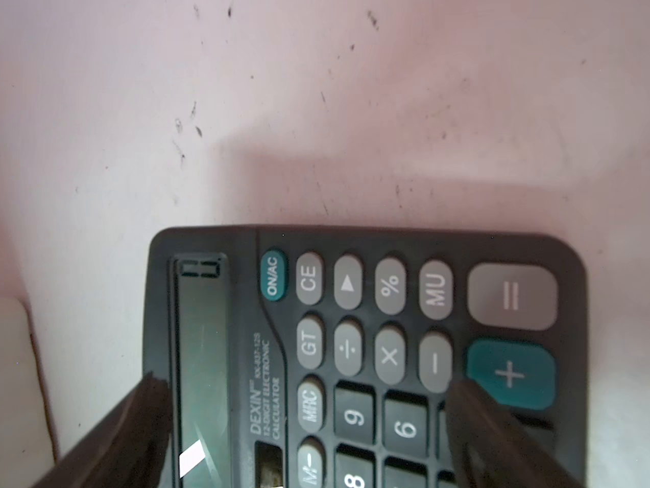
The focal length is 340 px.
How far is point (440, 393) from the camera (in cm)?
10.1
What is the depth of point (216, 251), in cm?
13.0
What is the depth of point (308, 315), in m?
0.116
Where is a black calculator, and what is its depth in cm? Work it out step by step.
Pixel: (371, 323)
Edge pixels: (141, 368), (587, 368)
Size in the image = 587 − 141 = 446 px
True size ≈ 15.2 cm
Distance = focal length × true size ÷ size in the image = 340 × 15.2 ÷ 446 = 11.6 cm
